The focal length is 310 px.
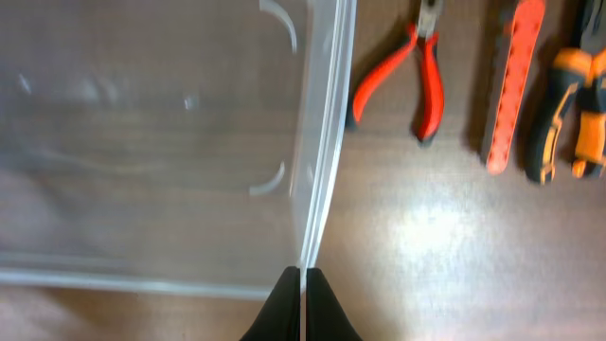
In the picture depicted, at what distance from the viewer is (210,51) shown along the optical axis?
0.224 meters

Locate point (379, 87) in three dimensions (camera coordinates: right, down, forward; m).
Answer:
(0.061, -0.063, 0.236)

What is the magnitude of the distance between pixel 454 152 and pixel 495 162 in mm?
31

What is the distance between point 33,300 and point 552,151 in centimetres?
50.3

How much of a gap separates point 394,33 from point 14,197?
0.344 metres

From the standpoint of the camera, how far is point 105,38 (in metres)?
0.219

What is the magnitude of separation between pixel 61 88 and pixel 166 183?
0.343 feet

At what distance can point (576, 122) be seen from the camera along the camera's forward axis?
0.249 m

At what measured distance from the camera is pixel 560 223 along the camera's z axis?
0.945 feet

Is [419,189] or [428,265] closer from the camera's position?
[419,189]

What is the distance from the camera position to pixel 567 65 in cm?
21.6

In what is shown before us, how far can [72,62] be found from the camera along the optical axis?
0.225 metres

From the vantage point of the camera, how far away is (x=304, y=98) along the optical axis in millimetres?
238

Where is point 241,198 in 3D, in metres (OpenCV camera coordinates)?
(-0.051, 0.026, 0.271)

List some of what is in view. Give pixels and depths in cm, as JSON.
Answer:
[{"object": "container", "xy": [321, 142], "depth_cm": 25.2}]

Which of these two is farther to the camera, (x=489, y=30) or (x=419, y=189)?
(x=419, y=189)

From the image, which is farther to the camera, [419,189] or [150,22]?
[419,189]

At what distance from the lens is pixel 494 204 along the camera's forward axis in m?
0.278
